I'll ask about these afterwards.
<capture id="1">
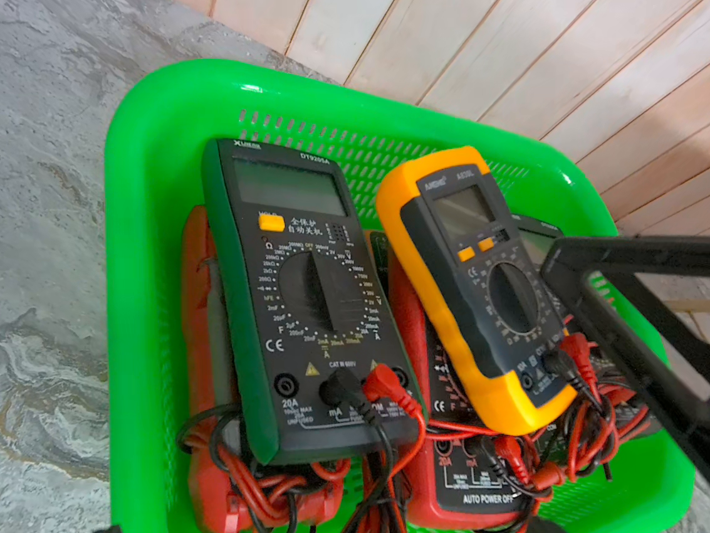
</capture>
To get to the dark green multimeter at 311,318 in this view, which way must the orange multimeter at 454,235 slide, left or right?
left

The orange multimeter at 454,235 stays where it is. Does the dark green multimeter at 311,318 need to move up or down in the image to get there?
up

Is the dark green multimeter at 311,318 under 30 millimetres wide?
no

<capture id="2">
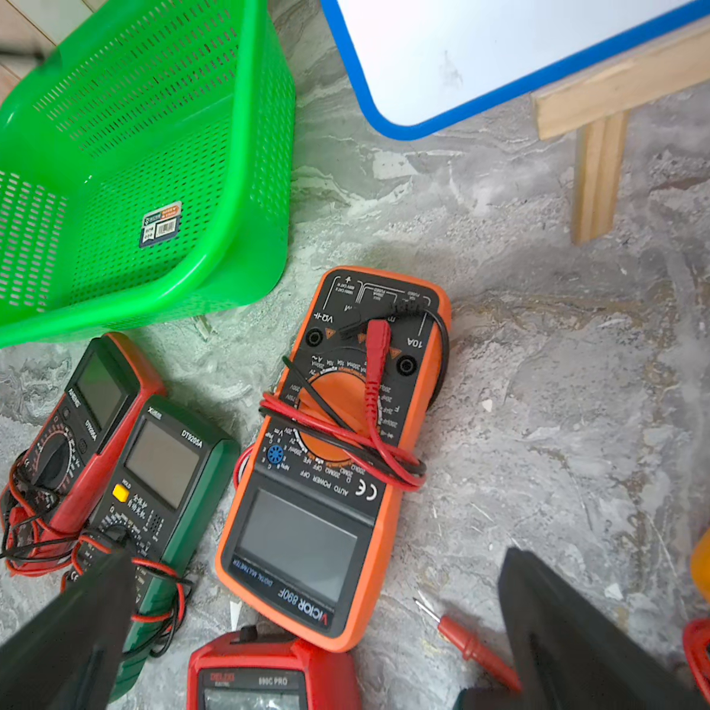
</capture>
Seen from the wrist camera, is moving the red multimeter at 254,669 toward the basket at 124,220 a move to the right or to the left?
left

